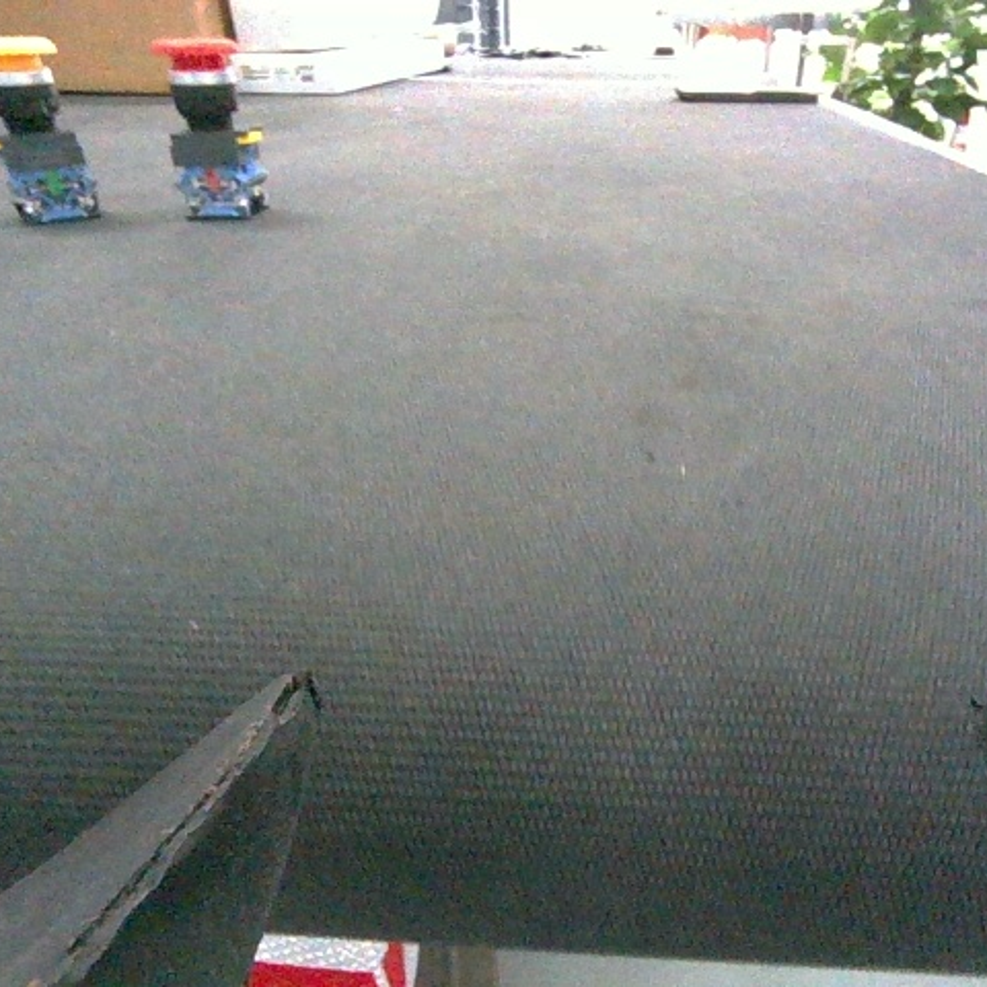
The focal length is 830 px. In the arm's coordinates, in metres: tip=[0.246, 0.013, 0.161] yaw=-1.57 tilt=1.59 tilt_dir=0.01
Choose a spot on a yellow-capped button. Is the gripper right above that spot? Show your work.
Yellow-capped button: pixel (23, 128)
Going straight down, the gripper lands at: (633, 824)
Gap right in the image ≈ -0.267 m
Gap up in the image ≈ 0.333 m
Image right, in the arm's axes = (cos(yaw), sin(yaw)) = (cos(-1.57), sin(-1.57)) = (0.001, -1.000)
Image up, in the arm's axes = (-sin(yaw), cos(yaw)) = (1.000, 0.001)
Move = gap right × image right + gap up × image up = -0.267 × (0.001, -1.000) + 0.333 × (1.000, 0.001) = (0.333, 0.267) m
New position = tip + move = (0.246, 0.013) + (0.333, 0.267) = (0.579, 0.280) m
Length of the move = √(0.333² + 0.267²) = 0.427 m
Lined up (within 0.02 m)? 0.427 ≥ 0.02, so no
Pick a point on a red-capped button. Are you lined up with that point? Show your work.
Red-capped button: pixel (208, 128)
Going straight down, the gripper lands at: (633, 824)
Gap right in the image ≈ -0.186 m
Gap up in the image ≈ 0.346 m
Image right, in the arm's axes = (cos(yaw), sin(yaw)) = (cos(-1.57), sin(-1.57)) = (0.001, -1.000)
Image up, in the arm's axes = (-sin(yaw), cos(yaw)) = (1.000, 0.001)
Move = gap right × image right + gap up × image up = -0.186 × (0.001, -1.000) + 0.346 × (1.000, 0.001) = (0.346, 0.186) m
New position = tip + move = (0.246, 0.013) + (0.346, 0.186) = (0.592, 0.199) m
Length of the move = √(0.346² + 0.186²) = 0.393 m
Lined up (within 0.02 m)? 0.393 ≥ 0.02, so no
